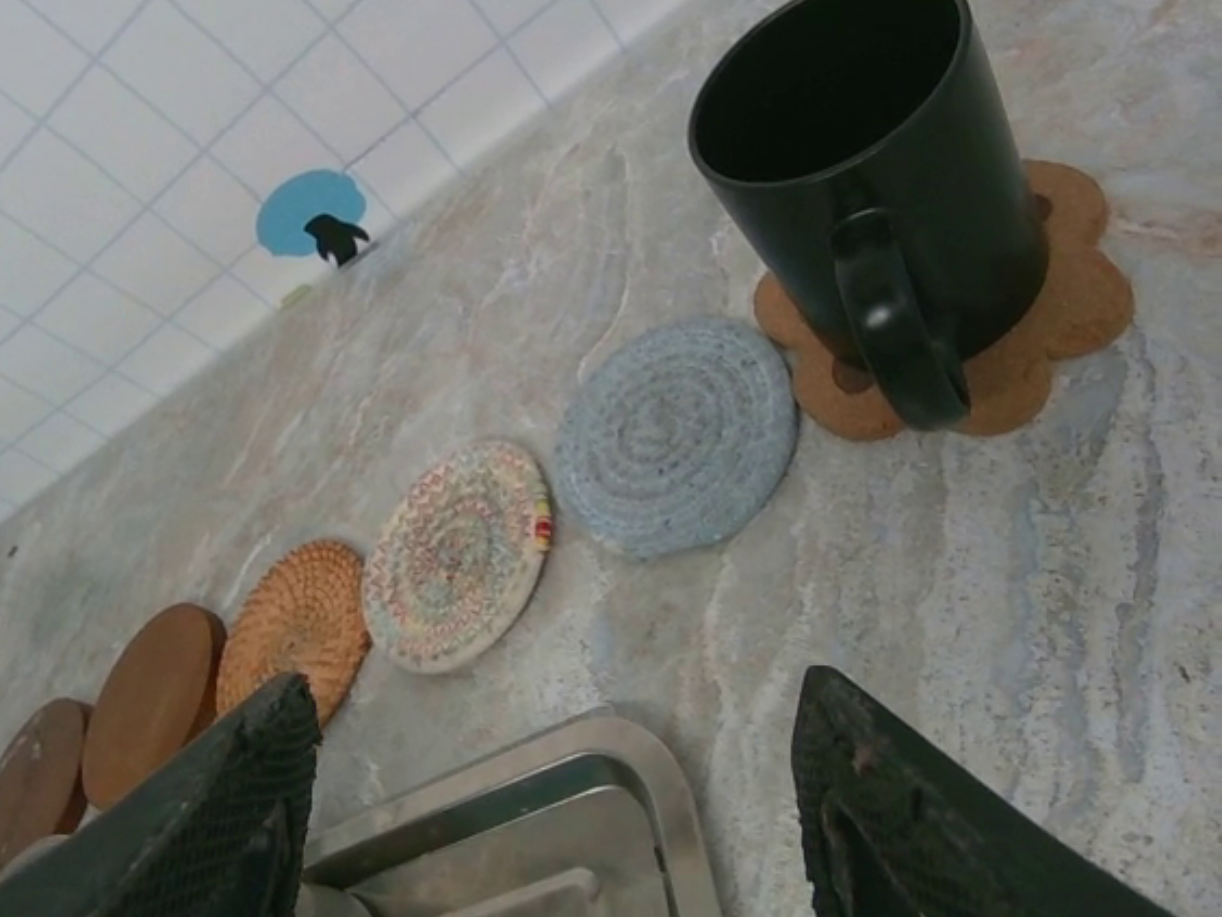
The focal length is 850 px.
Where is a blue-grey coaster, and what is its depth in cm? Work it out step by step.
Position in the image: (674, 438)
Opposite edges: (589, 528), (772, 346)
Span in pixels = √((772 - 589)² + (528 - 346)²) = 258 px
Actual span ≈ 9.9 cm
Distance from the camera = focal length × actual span / span in pixels = 850 × 9.9 / 258 = 32.6 cm
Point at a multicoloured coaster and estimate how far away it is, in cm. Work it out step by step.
Position in the image: (453, 566)
Opposite edges: (393, 658), (527, 456)
Span in pixels = √((527 - 393)² + (658 - 456)²) = 242 px
Actual span ≈ 10.3 cm
Distance from the camera = focal length × actual span / span in pixels = 850 × 10.3 / 242 = 36.2 cm
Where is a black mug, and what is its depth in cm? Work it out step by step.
Position in the image: (848, 133)
Opposite edges: (780, 11), (1005, 330)
Span in pixels = √((1005 - 780)² + (330 - 11)²) = 390 px
Actual span ≈ 12.0 cm
Distance from the camera = focal length × actual span / span in pixels = 850 × 12.0 / 390 = 26.2 cm
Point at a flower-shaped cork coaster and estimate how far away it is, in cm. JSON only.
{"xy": [1084, 306], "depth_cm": 25.5}
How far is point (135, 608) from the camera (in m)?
0.538
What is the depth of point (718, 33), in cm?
46.1
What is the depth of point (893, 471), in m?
0.273
